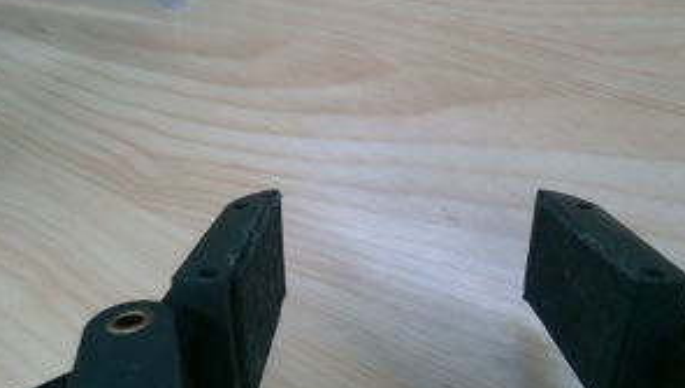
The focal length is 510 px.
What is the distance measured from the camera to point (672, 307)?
0.07 m

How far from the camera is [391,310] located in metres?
0.13

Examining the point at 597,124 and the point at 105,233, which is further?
the point at 105,233

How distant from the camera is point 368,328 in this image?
0.13 metres

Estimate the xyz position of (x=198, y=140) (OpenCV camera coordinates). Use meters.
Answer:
(-0.052, -0.019, 0.188)

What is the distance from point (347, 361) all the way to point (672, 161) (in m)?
0.10

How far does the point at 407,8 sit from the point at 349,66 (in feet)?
0.12

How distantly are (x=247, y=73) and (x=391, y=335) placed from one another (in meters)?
0.12

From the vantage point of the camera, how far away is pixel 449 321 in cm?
12.7

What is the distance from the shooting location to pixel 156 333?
65 millimetres

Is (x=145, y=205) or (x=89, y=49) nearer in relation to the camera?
(x=145, y=205)

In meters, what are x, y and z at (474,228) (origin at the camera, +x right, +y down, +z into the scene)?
(0.037, 0.010, 0.139)

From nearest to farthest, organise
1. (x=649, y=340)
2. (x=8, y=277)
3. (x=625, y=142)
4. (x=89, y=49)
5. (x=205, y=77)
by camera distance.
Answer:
(x=649, y=340) < (x=625, y=142) < (x=8, y=277) < (x=205, y=77) < (x=89, y=49)

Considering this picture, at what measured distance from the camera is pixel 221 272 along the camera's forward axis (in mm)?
73

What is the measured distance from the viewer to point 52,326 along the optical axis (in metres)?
0.16

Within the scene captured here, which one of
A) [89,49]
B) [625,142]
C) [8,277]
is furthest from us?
[89,49]

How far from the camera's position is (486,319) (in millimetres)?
125

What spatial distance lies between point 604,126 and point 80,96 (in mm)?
205

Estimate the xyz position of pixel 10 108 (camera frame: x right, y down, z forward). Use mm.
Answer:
(-146, -38, 230)

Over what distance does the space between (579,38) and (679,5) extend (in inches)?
1.34

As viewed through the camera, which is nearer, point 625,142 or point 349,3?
point 625,142

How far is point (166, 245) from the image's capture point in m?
0.17

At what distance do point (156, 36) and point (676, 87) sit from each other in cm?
20.6
